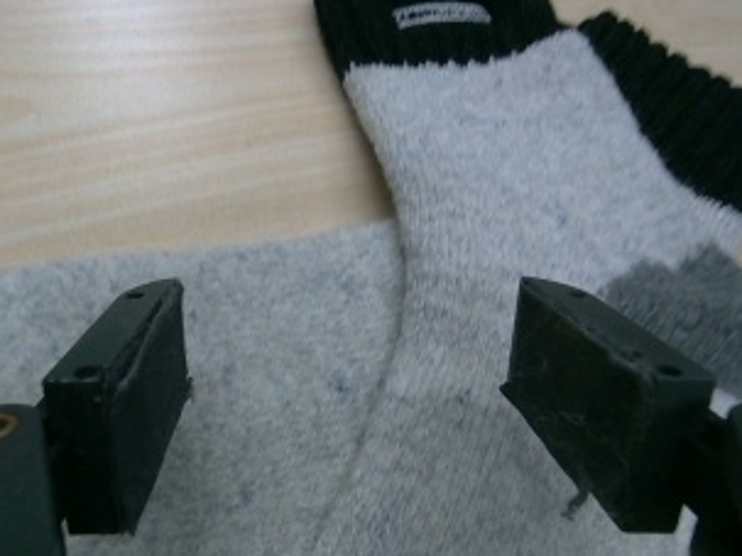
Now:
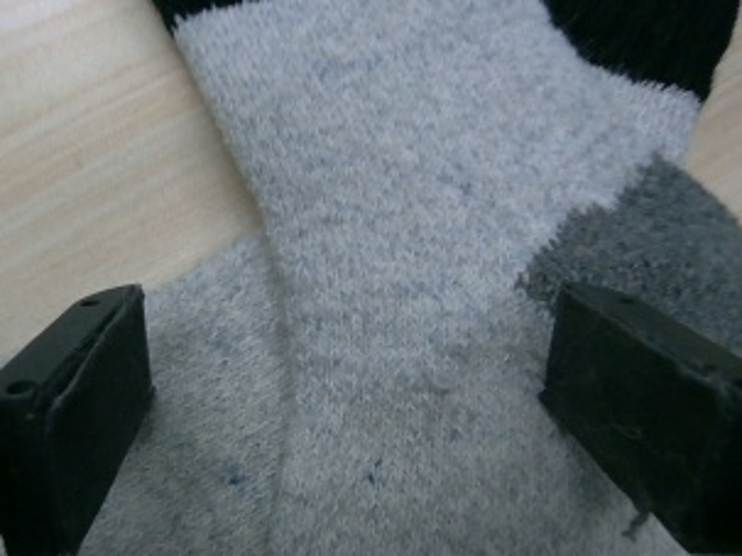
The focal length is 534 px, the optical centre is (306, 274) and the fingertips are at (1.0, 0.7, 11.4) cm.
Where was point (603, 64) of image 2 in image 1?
[675, 173]
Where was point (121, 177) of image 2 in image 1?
[277, 162]
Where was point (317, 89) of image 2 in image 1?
[456, 129]
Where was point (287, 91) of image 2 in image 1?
[434, 124]
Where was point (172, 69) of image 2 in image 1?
[331, 104]
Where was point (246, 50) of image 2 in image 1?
[403, 94]
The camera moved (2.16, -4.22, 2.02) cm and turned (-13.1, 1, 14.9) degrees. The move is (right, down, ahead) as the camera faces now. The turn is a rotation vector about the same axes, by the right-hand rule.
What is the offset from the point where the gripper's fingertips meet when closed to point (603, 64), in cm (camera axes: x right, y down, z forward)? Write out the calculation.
Match in image 1: (675, 173)
Lens distortion: small
With the camera's turn undone = (675, 173) rotated by (13.1, -1, -14.9) degrees = (638, -60)
Disparity in y = -60 - 64 = -124 px
Pixels from centre = -60 - 274 = -334 px
Depth = (focal length * move down - pixels from centre * move ahead) / disparity = (534 * (-4.22) - (-334) * 2.02) / (-124) = (-2253.48 - (-674.68)) / (-124) = -1578.8 / (-124) = 12.7 cm
Right of the camera ≈ 7.2 cm
Down from the camera ≈ -5.1 cm
From the fingertips = (right, down, depth) - fingertips = (7.2, -5.1, 12.7) - (1.0, 0.7, 11.4) = (6.2, -5.8, 1.3) cm
Would the fingertips close on that exact spot? no
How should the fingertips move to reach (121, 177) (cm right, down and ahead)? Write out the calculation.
Match in image 1: (277, 162)
Lens distortion: small
With the camera's turn undone = (277, 162) rotated by (13.1, -1, -14.9) degrees = (218, 41)
Disparity in y = 41 - 177 = -136 px
Pixels from centre = 41 - 274 = -233 px
Depth = (focal length * move down - pixels from centre * move ahead) / disparity = (534 * (-4.22) - (-233) * 2.02) / (-136) = (-2253.48 - (-470.66)) / (-136) = -1782.82 / (-136) = 13.1 cm
Right of the camera = (x - centre x) * depth / focal length = (121 - 306) * 13.1 / 534 = -4.5 cm
Down from the camera = (y - centre y) * depth / focal length = (177 - 274) * 13.1 / 534 = -2.4 cm
From the fingertips = (right, down, depth) - fingertips = (-4.5, -2.4, 13.1) - (1.0, 0.7, 11.4) = (-5.5, -3.1, 1.7) cm
Would the fingertips close on that exact spot? no
